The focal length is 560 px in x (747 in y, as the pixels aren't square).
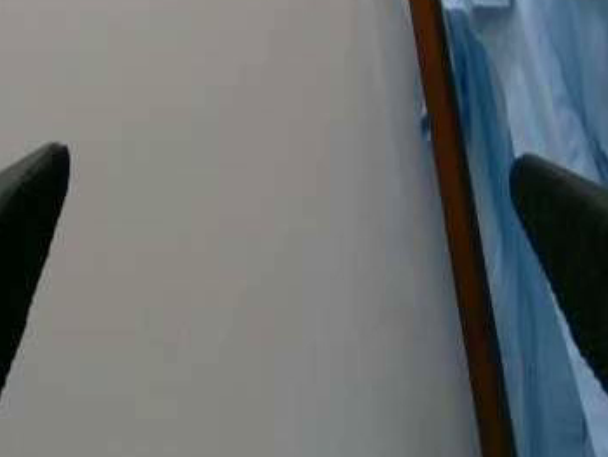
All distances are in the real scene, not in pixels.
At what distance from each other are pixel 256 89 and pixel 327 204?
0.16m

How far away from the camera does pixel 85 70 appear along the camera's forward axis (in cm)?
60.0

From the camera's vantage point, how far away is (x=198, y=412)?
2.179ft

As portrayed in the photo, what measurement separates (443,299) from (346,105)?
296mm

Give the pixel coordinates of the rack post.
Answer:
(457, 205)

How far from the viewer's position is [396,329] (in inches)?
34.89

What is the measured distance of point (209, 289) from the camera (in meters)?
0.69

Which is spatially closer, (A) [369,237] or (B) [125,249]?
(B) [125,249]

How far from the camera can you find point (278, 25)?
0.80 m

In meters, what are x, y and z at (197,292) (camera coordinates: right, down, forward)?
(-0.131, 0.058, 0.676)

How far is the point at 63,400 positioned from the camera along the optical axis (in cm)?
56.9

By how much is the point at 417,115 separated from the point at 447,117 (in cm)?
4.8

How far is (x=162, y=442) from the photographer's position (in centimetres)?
63.2

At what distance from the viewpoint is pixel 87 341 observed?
1.933ft

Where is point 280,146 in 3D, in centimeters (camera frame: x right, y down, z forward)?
(-3.5, -8.5, 78.1)

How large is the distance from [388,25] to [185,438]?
60.8 centimetres

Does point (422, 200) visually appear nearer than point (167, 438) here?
No
